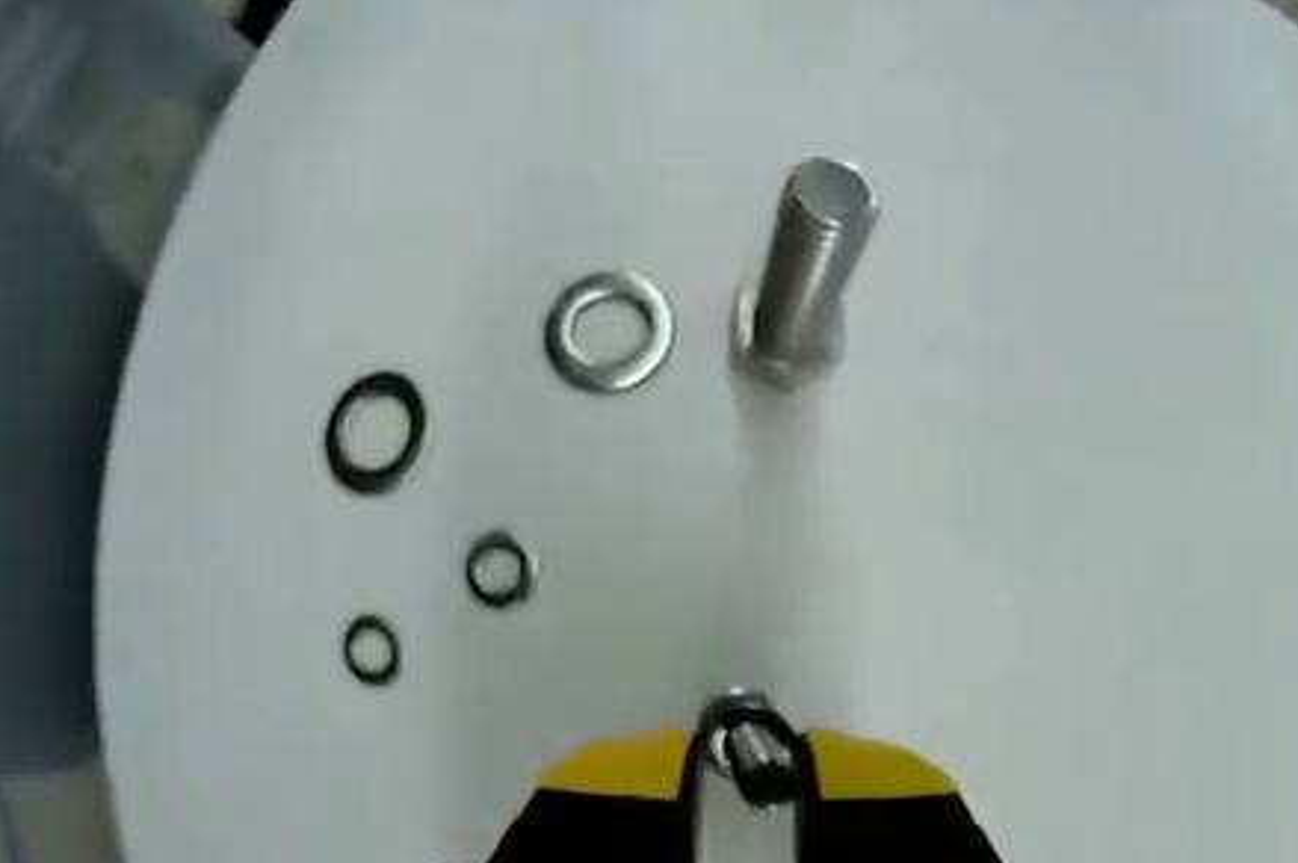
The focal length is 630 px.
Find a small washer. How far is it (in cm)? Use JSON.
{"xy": [610, 285], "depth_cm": 17.2}
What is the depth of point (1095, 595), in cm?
15.8
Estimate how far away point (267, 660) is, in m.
0.14
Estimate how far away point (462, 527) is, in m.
0.15
